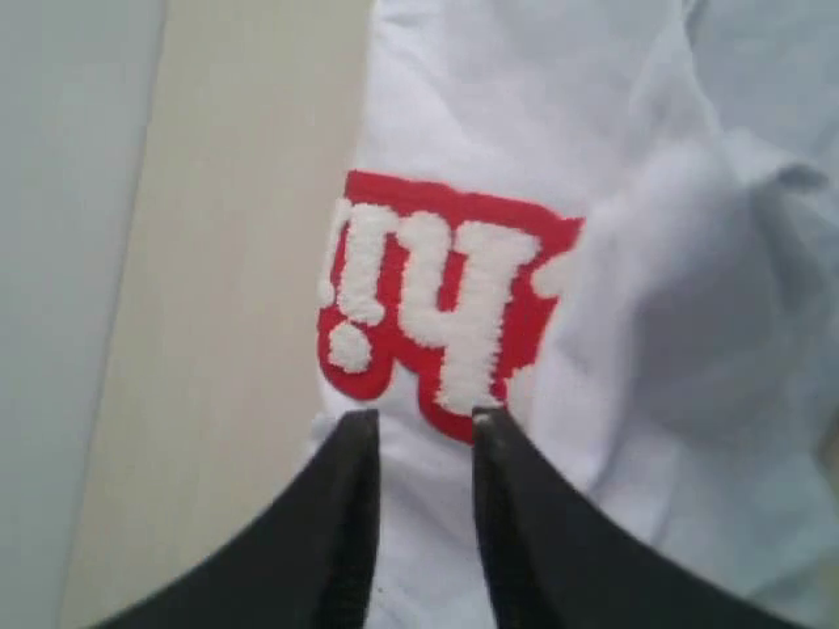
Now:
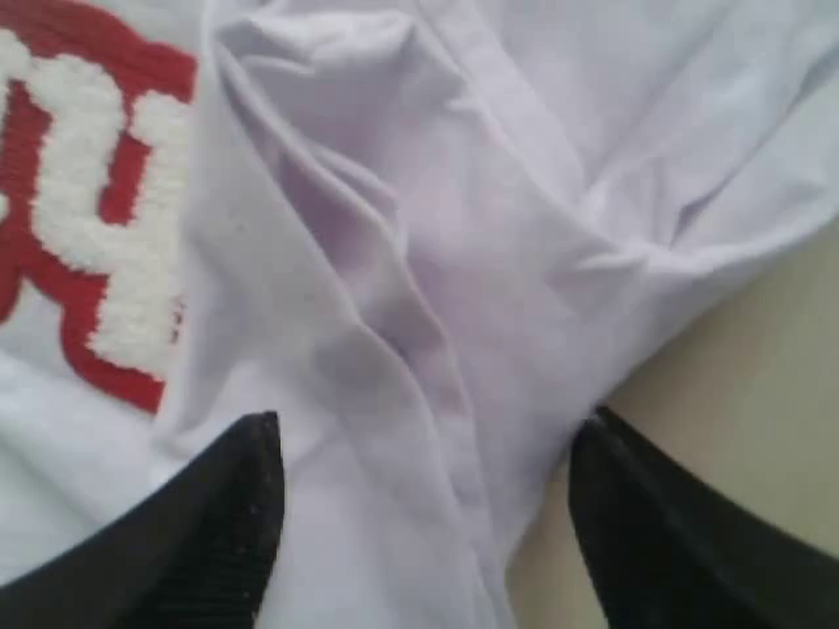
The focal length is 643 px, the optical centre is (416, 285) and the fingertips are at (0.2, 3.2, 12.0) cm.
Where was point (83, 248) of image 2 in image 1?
[428, 330]
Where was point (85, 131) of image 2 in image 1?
[429, 254]
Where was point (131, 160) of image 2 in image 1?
[455, 266]
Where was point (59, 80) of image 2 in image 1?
[414, 227]
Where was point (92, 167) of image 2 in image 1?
[432, 275]
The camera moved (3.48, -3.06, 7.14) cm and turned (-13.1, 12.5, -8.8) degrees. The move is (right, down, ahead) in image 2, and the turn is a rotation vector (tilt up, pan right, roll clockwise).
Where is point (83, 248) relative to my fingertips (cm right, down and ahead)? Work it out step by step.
Match in image 1: (428, 330)
Lens distortion: small
Without the rotation = (428, 330) rotated by (13.1, -12.5, 8.8) degrees = (290, 172)
Parallax in x = 290 - 83 = 207 px
Pixels from centre = 290 - 416 = -126 px
Depth = (focal length × move right - pixels from centre × move ahead) / parallax = (643 × 3.48 - (-126) × 7.14) / 207 = (2237.64 - (-899.64)) / 207 = 3137.28 / 207 = 15.2 cm
Right of the camera = (x - centre x) × depth / focal length = (83 - 416) × 15.2 / 643 = -7.9 cm
Down from the camera = (y - centre y) × depth / focal length = (248 - 285) × 15.2 / 643 = -0.9 cm
Offset = (right, down, depth) - fingertips = (-7.9, -0.9, 15.2) - (0.2, 3.2, 12.0) = (-8.1, -4.1, 3.2) cm
Between the fingers? no
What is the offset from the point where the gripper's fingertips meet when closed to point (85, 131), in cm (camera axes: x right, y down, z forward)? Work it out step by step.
Match in image 1: (429, 254)
Lens distortion: small
Without the rotation = (429, 254) rotated by (13.1, -12.5, 8.8) degrees = (301, 92)
Parallax in x = 301 - 85 = 216 px
Pixels from centre = 301 - 416 = -115 px
Depth = (focal length × move right - pixels from centre × move ahead) / parallax = (643 × 3.48 - (-115) × 7.14) / 216 = (2237.64 - (-821.1)) / 216 = 3058.74 / 216 = 14.2 cm
Right of the camera = (x - centre x) × depth / focal length = (85 - 416) × 14.2 / 643 = -7.3 cm
Down from the camera = (y - centre y) × depth / focal length = (131 - 285) × 14.2 / 643 = -3.4 cm
Offset = (right, down, depth) - fingertips = (-7.3, -3.4, 14.2) - (0.2, 3.2, 12.0) = (-7.5, -6.6, 2.2) cm
Between the fingers? no
